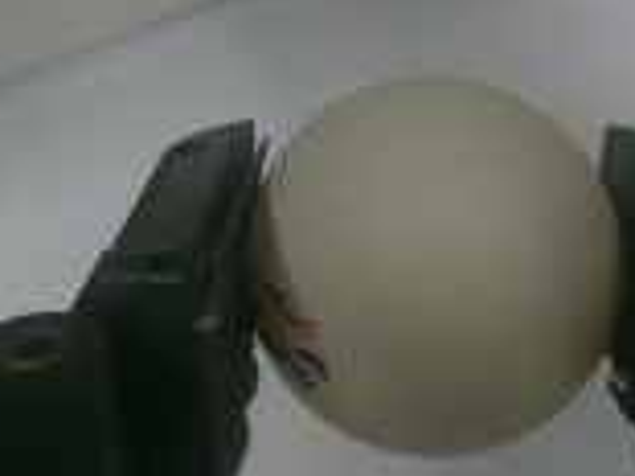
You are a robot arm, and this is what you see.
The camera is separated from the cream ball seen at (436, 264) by 0.08 metres.
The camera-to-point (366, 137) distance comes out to 0.09 metres.
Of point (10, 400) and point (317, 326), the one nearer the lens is point (10, 400).
